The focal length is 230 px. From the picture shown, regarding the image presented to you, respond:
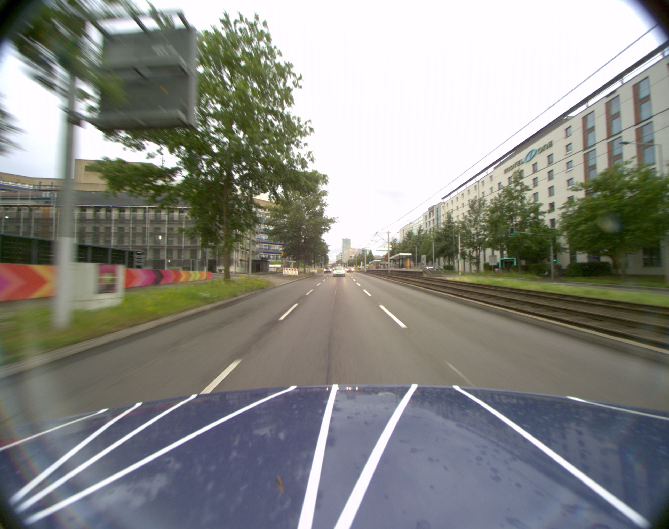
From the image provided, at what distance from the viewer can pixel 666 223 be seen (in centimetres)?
1695

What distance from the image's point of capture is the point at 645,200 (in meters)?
17.9

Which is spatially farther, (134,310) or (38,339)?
(134,310)

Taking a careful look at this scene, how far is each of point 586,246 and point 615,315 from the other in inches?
1139

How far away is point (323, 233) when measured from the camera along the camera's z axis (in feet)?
132

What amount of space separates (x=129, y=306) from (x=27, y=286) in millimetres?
4739

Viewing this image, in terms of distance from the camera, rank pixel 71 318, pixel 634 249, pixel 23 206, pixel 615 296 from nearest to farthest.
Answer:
pixel 71 318 < pixel 615 296 < pixel 634 249 < pixel 23 206

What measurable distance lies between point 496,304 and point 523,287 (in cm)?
749

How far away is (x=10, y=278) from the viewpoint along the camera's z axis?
336 inches

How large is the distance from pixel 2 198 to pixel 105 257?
35660mm

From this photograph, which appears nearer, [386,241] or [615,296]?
[615,296]

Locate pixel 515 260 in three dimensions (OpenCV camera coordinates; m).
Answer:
(30.65, -1.16, 40.02)

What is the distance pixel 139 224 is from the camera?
3642 centimetres

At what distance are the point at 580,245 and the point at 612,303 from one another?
20.8 m

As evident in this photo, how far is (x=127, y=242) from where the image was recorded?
3631 centimetres

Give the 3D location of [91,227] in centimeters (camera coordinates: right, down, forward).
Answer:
(-3756, -614, 3612)

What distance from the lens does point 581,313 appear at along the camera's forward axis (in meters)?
8.06

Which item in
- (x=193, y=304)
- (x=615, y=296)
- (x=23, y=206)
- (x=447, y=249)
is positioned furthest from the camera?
(x=447, y=249)

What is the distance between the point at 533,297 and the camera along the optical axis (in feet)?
36.2

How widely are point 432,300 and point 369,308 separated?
3.23 meters

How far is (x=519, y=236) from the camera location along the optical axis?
32184 millimetres

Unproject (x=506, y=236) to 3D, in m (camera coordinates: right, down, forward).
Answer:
(23.44, -4.16, 32.20)

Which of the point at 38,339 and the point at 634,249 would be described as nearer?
the point at 38,339
